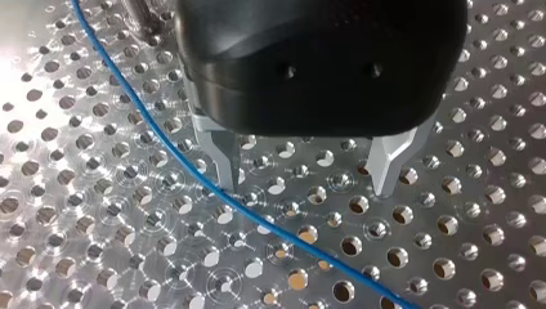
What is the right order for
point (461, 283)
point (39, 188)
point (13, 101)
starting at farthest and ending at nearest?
point (13, 101) → point (39, 188) → point (461, 283)

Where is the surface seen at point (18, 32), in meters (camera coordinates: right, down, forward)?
(-0.155, -0.080, 0.234)

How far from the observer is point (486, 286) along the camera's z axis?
0.170m

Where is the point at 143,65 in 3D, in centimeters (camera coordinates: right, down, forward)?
(-7.6, -5.8, 22.2)

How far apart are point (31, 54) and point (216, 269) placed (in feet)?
0.553

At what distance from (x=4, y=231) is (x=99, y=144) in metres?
0.058

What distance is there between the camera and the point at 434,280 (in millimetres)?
169

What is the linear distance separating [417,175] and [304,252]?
6.7 cm

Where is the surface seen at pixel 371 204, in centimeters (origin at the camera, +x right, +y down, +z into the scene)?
(4.4, 1.8, 18.4)

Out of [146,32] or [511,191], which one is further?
[146,32]

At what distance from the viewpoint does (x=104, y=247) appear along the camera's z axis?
0.587 feet

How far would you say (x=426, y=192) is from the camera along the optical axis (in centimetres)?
18.6

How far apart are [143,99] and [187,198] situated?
0.064 meters

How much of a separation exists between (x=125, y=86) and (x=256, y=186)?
93mm

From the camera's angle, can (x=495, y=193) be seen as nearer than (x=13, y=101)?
Yes

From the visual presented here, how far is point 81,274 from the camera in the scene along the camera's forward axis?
174mm

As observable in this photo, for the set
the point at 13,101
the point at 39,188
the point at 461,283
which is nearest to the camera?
the point at 461,283

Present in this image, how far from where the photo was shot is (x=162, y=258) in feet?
0.578

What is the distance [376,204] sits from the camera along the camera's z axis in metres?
0.184

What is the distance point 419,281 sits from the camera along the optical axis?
0.555 ft

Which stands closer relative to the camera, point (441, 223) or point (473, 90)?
point (441, 223)

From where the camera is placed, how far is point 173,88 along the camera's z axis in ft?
0.703

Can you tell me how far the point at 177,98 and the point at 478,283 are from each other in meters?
0.171
